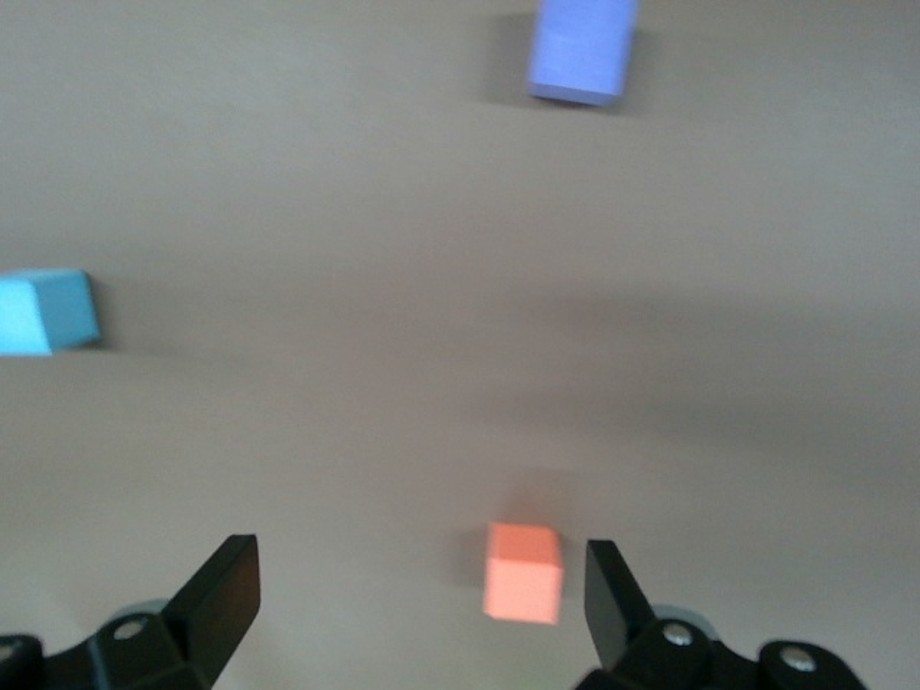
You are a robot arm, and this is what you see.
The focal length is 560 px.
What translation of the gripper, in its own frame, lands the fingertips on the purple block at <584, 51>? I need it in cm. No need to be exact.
Right 9 cm, up 23 cm, forward 24 cm.
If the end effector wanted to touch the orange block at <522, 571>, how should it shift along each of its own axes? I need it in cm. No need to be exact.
Right 7 cm, down 18 cm, forward 32 cm.
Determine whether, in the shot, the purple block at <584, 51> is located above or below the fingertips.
Above.
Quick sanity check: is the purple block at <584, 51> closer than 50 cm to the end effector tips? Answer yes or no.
Yes.
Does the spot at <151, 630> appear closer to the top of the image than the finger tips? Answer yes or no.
No.
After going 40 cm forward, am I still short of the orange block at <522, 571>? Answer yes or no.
No.
